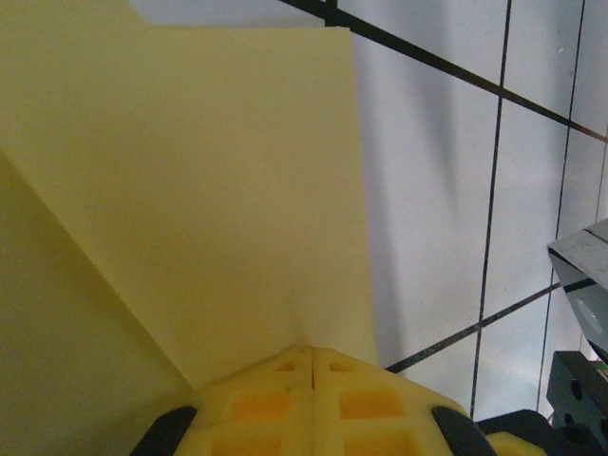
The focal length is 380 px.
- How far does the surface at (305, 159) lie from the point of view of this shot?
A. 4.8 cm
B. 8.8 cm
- B. 8.8 cm
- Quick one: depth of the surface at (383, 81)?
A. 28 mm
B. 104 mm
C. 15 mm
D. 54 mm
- B. 104 mm
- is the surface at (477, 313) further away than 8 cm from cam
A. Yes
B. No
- A. Yes
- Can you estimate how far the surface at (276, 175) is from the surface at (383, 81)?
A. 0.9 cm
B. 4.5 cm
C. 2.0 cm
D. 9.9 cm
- B. 4.5 cm
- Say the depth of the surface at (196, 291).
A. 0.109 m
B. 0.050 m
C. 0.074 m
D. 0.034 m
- C. 0.074 m
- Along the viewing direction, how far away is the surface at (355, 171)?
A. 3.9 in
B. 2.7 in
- A. 3.9 in
